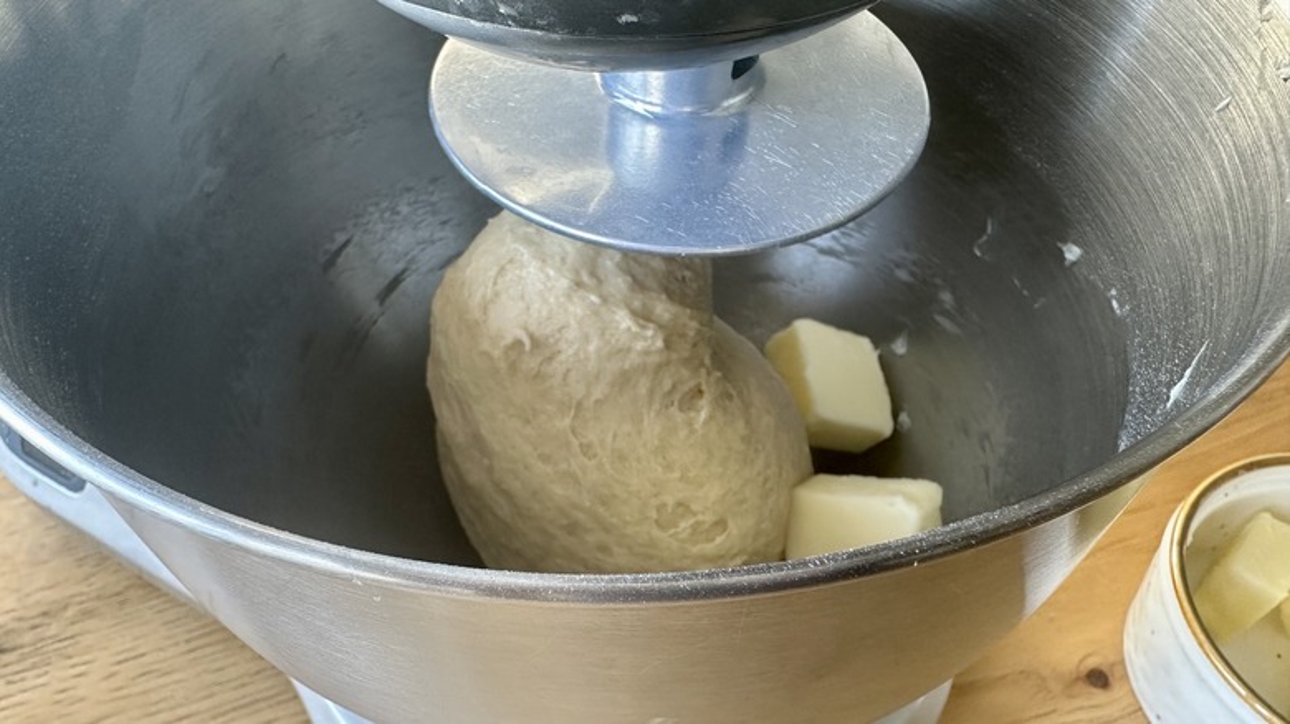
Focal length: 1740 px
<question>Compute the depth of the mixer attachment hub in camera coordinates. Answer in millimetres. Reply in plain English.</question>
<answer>It's about 400 mm away.</answer>
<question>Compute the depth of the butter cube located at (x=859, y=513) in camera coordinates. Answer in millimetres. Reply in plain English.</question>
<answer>It's about 456 mm away.</answer>
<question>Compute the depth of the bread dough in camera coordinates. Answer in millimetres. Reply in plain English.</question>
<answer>It's about 446 mm away.</answer>
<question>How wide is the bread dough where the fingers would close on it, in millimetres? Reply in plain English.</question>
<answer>Around 111 mm, I'd say.</answer>
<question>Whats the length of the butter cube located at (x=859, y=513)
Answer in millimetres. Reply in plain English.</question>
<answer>Probably 40 mm.</answer>
